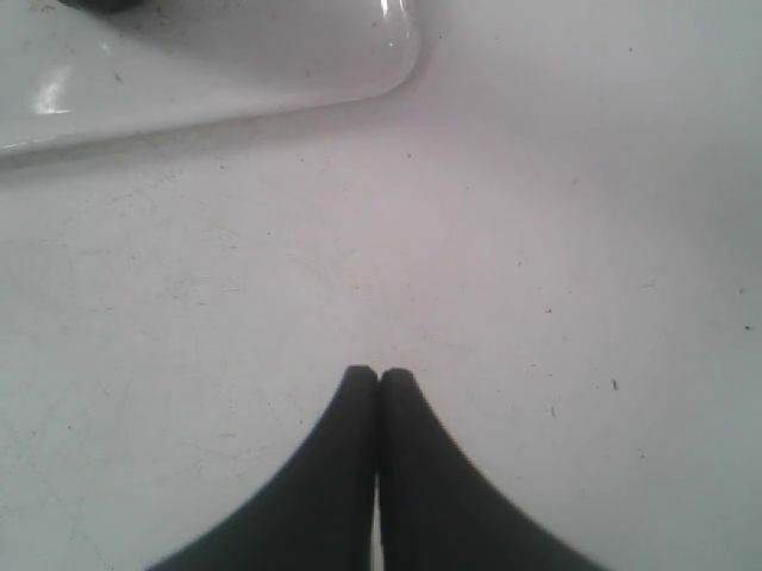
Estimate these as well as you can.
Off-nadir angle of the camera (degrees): 6
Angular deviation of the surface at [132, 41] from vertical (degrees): 90
